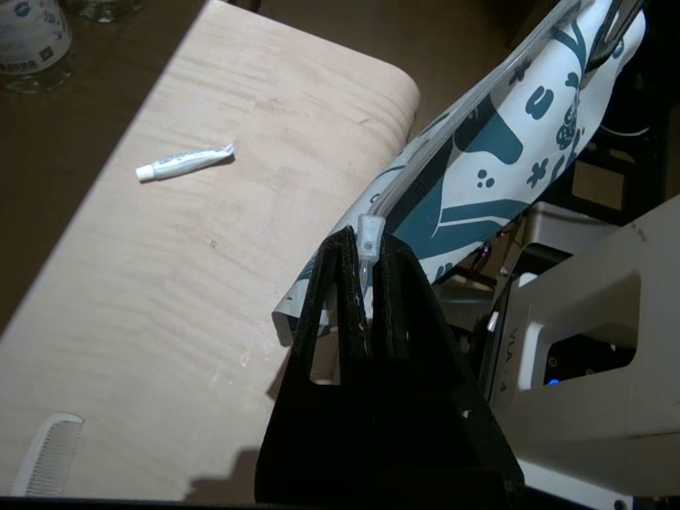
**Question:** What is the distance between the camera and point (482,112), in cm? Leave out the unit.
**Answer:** 17.9

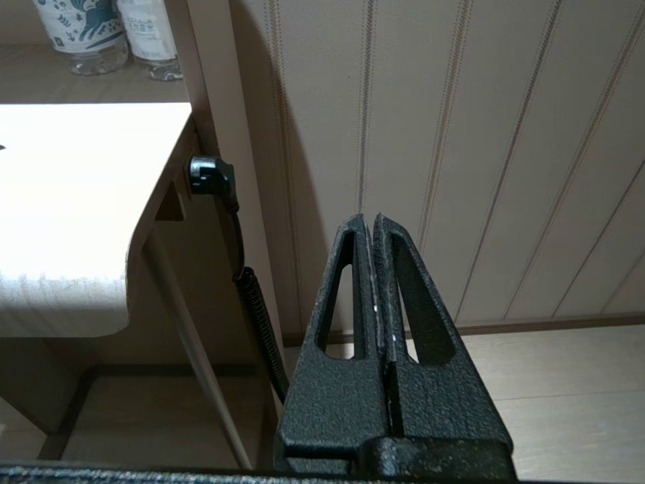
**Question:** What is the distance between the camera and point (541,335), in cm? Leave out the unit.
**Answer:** 103.1

